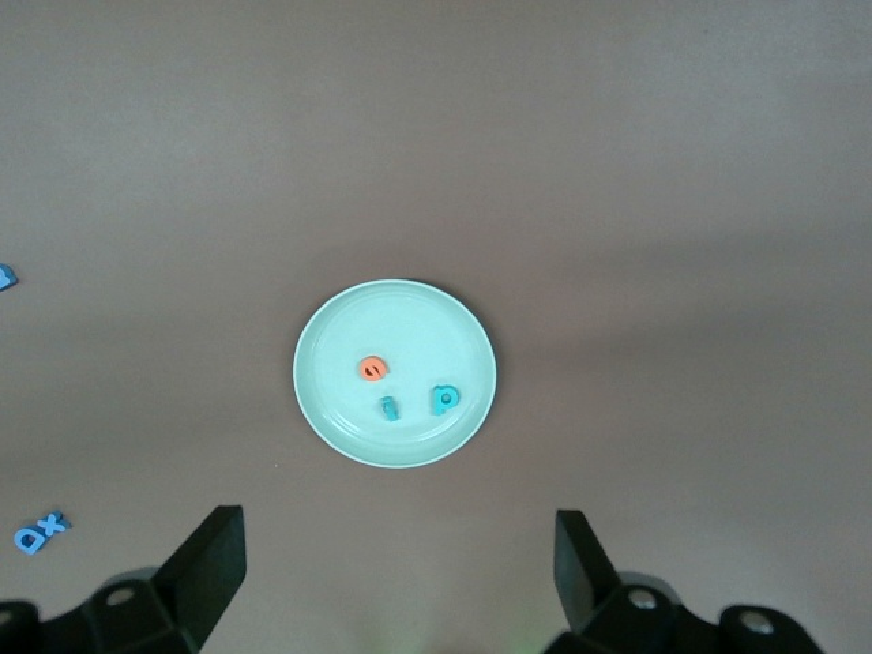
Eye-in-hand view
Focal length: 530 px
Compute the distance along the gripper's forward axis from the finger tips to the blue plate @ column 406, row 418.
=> 38.1 centimeters from the fingertips.
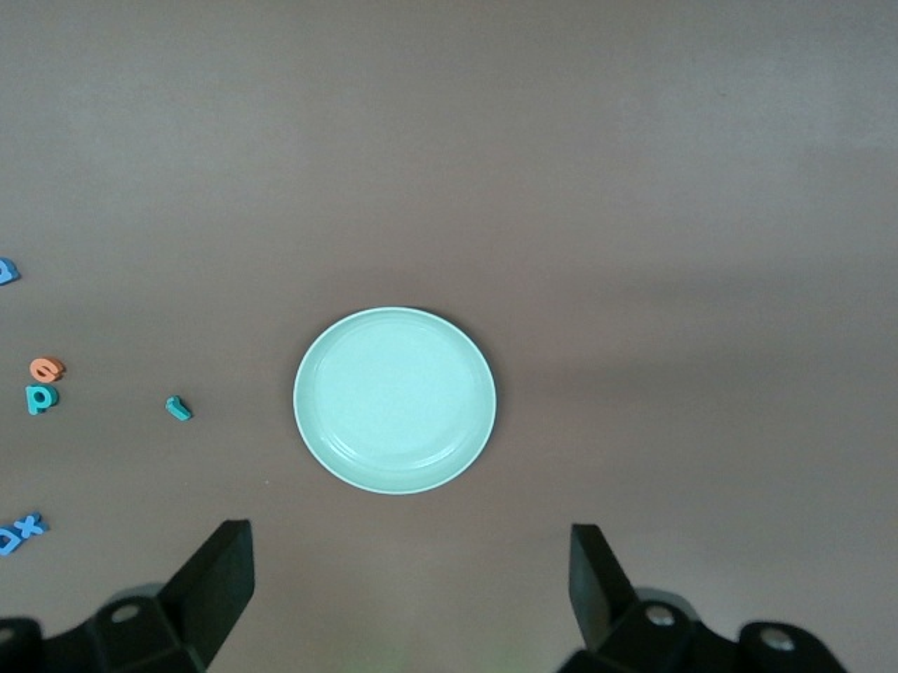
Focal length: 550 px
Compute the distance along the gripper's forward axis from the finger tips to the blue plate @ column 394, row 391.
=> 38.7 centimeters from the fingertips.
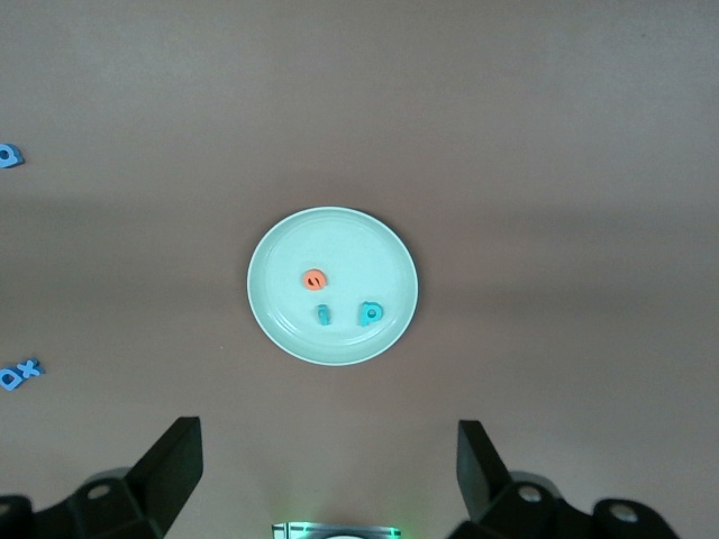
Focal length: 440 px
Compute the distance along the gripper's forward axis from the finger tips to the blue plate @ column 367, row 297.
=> 36.6 centimeters from the fingertips.
